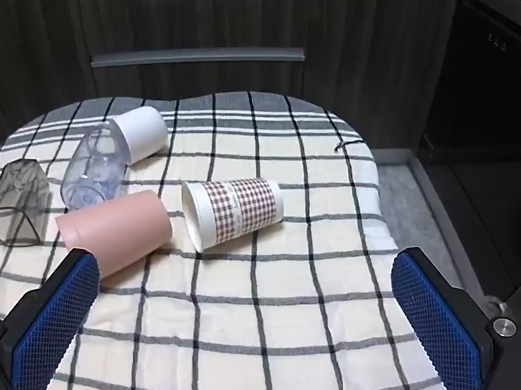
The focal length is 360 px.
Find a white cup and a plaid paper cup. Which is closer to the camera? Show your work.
White cup: at (142, 132), depth ≈ 43.4 cm
Plaid paper cup: at (222, 210), depth ≈ 32.5 cm
Compare the depths: 32.5 < 43.4
Answer: plaid paper cup
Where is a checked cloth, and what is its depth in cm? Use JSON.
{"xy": [263, 366], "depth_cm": 25.5}
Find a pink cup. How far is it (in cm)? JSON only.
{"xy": [123, 228], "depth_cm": 30.8}
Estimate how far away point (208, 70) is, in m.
0.913
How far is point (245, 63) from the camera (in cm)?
90.5
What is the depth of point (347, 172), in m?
0.446
